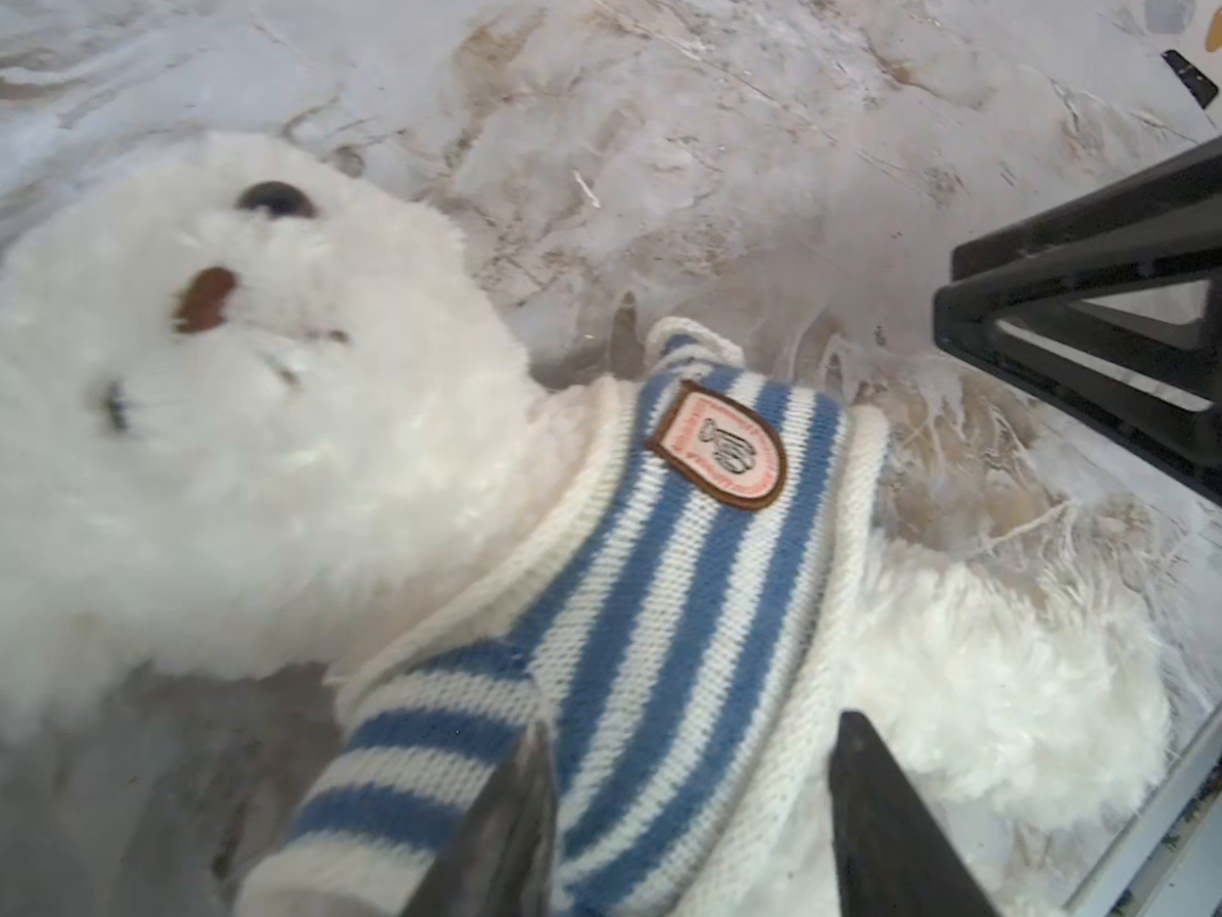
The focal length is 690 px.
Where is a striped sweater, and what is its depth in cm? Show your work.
Pixel: (647, 626)
Endpoints: (455, 605), (804, 778)
Apparent size = √((804 − 455)² + (778 − 605)²) = 390 px
True size ≈ 8.0 cm
Distance = focal length × true size / apparent size = 690 × 8.0 / 390 = 14.2 cm
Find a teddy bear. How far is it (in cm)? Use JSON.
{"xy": [259, 463], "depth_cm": 12.8}
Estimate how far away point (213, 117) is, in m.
0.247
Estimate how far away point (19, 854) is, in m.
0.163
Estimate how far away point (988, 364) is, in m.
0.172
